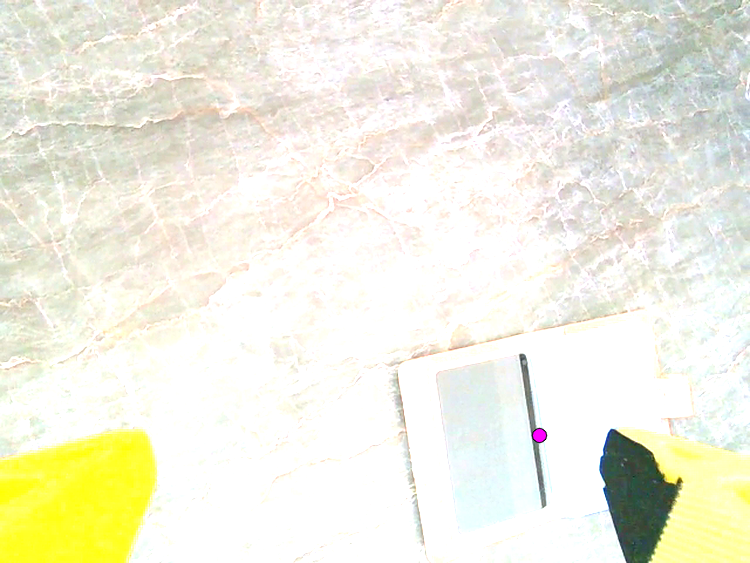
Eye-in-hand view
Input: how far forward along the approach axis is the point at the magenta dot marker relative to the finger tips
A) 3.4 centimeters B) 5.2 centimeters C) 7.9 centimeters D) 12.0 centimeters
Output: D) 12.0 centimeters
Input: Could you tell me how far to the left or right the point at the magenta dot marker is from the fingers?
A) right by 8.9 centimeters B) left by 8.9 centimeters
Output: A) right by 8.9 centimeters
